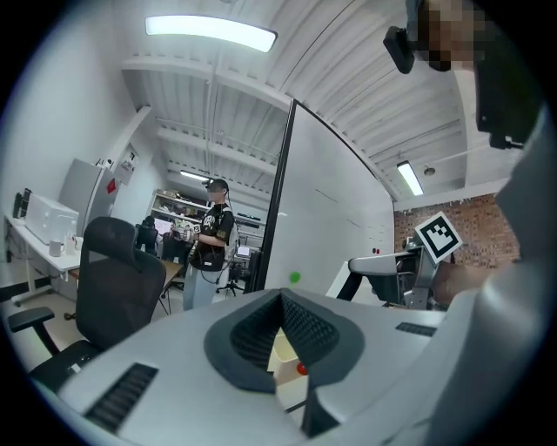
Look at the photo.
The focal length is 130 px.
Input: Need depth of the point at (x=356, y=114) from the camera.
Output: 4.5 feet
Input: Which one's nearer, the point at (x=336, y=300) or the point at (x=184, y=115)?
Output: the point at (x=336, y=300)
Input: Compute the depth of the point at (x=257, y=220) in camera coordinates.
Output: 14.6 feet
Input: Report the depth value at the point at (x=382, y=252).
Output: 2.4 feet
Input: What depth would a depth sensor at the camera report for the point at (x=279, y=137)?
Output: 6.9 feet
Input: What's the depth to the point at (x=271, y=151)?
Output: 8.3 feet
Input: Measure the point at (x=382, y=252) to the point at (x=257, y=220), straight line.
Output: 13.1 feet
